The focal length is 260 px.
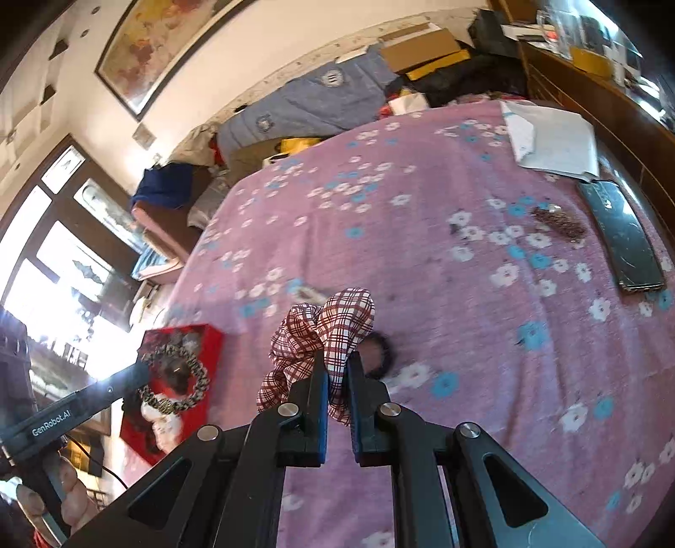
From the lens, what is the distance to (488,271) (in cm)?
21.7

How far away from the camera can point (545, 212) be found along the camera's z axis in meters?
0.20

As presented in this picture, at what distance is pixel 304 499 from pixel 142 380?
176 mm

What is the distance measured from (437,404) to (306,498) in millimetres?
148

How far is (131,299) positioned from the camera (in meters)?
2.79

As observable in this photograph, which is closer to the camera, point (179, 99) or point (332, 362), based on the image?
point (332, 362)

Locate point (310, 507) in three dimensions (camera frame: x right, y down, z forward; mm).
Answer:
(-21, 197, 174)

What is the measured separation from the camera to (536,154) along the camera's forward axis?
235 millimetres

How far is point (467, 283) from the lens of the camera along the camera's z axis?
223mm

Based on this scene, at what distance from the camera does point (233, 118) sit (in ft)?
5.07

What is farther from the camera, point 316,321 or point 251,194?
point 251,194

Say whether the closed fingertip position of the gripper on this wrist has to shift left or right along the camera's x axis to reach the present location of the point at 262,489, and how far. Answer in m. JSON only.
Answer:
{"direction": "left", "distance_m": 0.018}

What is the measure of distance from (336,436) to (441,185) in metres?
0.32

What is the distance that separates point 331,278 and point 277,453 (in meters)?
0.26

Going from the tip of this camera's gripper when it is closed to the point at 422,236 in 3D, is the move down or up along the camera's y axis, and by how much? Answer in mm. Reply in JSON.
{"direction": "up", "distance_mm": 98}

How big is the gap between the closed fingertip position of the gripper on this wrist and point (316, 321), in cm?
2.3

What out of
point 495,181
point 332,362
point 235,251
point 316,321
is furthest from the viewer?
point 235,251

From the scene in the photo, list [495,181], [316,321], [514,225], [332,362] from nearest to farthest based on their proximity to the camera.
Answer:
[332,362]
[316,321]
[514,225]
[495,181]

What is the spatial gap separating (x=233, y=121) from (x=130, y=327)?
2928 mm

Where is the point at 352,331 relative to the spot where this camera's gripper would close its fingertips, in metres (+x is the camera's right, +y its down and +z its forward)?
(0.008, -0.018, -0.009)

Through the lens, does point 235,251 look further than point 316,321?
Yes

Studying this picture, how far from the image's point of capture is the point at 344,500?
167mm

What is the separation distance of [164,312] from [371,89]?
1410 millimetres

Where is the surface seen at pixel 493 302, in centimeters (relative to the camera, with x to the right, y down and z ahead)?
(14.3, 1.1, 20.0)

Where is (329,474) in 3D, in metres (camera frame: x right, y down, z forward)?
(-0.003, 0.163, 0.187)

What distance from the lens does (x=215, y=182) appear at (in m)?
1.72

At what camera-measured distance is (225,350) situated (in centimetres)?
33.5
